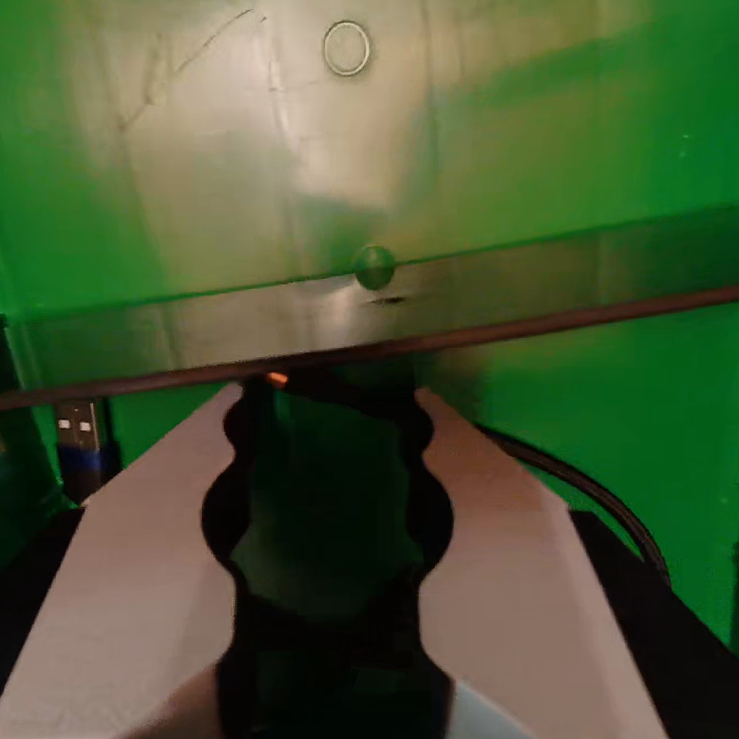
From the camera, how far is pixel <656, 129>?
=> 147 millimeters.
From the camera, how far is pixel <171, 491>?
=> 95 millimeters.
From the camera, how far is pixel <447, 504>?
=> 97 millimeters.
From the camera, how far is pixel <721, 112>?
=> 146 millimeters.
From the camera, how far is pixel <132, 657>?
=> 66 millimeters.
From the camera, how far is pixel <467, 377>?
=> 157 millimeters.
